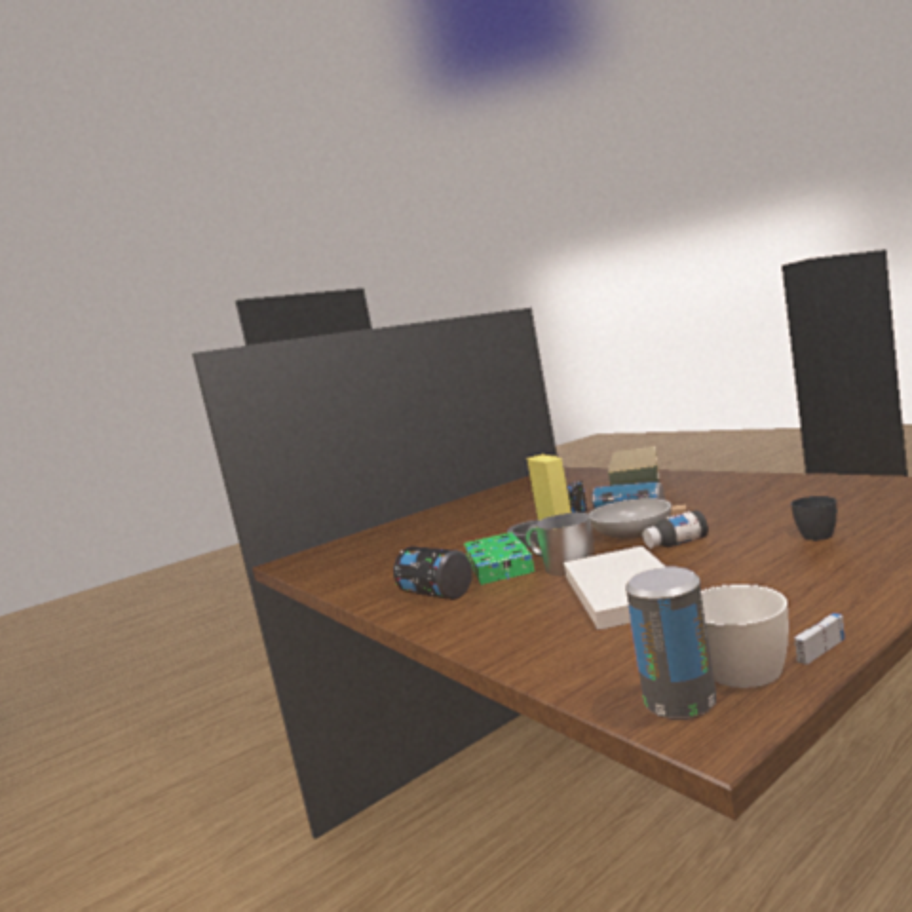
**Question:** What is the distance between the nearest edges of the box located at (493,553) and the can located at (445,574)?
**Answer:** 1.5 centimeters

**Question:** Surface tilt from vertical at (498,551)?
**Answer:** 89 degrees

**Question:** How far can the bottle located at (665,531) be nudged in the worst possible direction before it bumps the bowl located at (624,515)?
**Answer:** 2.5 centimeters

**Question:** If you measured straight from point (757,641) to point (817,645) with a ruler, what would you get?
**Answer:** 9.3 centimeters

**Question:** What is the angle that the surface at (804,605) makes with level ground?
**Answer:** 0 degrees

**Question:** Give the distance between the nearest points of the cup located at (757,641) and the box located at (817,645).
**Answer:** 0.9 centimeters

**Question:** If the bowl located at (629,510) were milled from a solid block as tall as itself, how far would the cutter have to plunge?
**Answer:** 3.8 centimeters

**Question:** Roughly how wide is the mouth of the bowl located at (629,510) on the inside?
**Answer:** 13.5 centimeters

